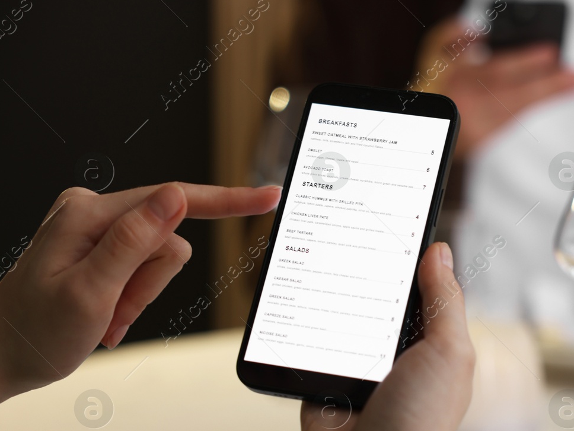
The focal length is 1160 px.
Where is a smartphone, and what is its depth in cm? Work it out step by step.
Location: (350, 244)
Edges: (298, 398), (395, 92)
Span in pixels = √((395 - 298)² + (398 - 92)²) = 321 px
Real span ≈ 14.5 cm
Depth = focal length × real span / span in pixels = 1160 × 14.5 / 321 = 52.4 cm
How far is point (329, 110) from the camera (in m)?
0.54
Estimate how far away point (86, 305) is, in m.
0.51
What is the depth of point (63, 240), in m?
0.51
